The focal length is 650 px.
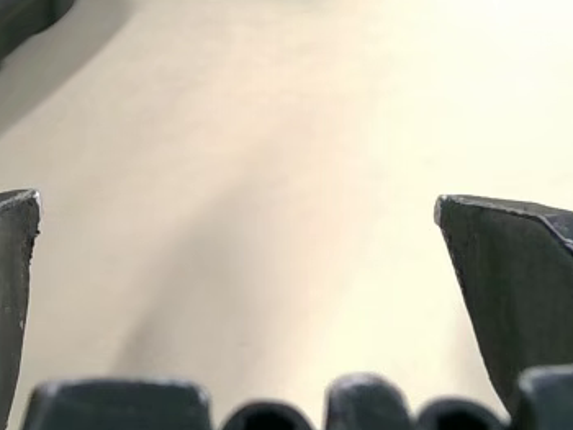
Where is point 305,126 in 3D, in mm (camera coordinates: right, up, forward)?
(5, 28, 204)

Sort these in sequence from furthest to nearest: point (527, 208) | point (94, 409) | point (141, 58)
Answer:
1. point (141, 58)
2. point (527, 208)
3. point (94, 409)

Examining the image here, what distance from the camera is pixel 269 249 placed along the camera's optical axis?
168 millimetres

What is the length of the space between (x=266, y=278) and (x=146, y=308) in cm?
3.1

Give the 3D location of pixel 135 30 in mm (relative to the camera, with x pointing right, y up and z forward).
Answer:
(-52, 65, 218)

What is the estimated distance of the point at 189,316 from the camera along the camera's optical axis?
0.490ft

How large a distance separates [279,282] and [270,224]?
0.02 meters

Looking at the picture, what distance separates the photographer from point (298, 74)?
0.727 feet

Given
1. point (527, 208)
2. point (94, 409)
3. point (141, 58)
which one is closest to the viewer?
point (94, 409)

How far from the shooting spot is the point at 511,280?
0.290 feet

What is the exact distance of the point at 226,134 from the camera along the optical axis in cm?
19.4

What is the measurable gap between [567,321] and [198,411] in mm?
46

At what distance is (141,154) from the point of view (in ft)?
0.59

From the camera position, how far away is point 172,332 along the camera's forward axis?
0.477 feet

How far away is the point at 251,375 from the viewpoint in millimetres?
144

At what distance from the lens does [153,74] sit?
0.671 feet

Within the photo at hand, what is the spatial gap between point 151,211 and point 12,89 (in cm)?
6.4

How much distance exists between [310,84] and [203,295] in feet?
0.31

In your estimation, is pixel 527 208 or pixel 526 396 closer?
pixel 526 396

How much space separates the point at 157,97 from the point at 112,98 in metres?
0.01

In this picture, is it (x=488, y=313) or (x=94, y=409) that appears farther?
(x=488, y=313)

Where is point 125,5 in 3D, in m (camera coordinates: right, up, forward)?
(-0.058, 0.076, 0.226)
